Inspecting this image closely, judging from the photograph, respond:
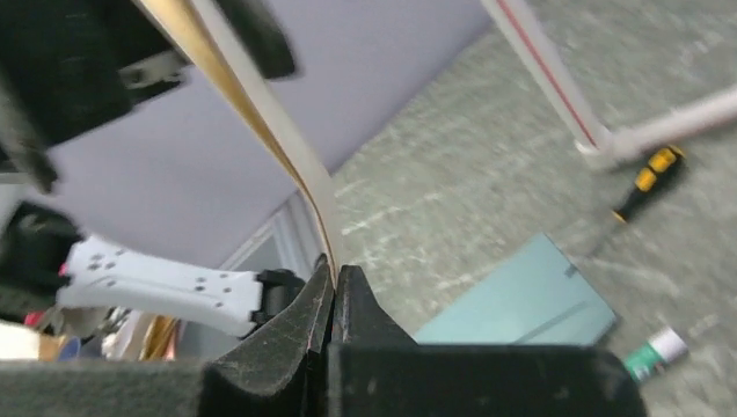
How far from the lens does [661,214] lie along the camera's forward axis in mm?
484

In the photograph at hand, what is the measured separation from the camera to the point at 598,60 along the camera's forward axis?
61.0 cm

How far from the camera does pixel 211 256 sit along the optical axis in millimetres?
904

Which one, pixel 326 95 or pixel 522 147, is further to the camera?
pixel 326 95

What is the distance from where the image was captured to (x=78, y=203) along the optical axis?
2.470 ft

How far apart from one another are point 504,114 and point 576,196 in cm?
16.7

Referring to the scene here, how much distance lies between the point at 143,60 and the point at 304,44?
54.6 centimetres

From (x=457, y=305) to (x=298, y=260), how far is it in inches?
11.98

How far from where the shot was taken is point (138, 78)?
194mm

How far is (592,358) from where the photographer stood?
34 millimetres

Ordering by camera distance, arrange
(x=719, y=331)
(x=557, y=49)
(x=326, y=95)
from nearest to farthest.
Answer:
(x=719, y=331) < (x=557, y=49) < (x=326, y=95)

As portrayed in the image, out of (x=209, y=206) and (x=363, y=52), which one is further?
(x=209, y=206)

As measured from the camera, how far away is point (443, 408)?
0.102 ft

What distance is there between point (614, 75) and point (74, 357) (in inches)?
107.51

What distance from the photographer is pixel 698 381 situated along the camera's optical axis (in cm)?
40.9

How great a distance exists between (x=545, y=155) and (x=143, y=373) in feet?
2.005

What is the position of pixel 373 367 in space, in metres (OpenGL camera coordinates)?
(0.000, -0.010, -0.033)

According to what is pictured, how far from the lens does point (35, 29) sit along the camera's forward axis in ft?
0.554

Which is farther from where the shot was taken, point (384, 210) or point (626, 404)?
point (384, 210)

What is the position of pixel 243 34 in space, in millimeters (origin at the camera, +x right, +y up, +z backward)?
(-37, 51, -146)

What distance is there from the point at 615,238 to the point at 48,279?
545 millimetres

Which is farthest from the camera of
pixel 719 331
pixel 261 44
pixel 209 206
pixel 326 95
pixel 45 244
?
pixel 209 206

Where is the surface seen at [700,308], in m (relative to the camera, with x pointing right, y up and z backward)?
(0.284, -0.086, -0.430)
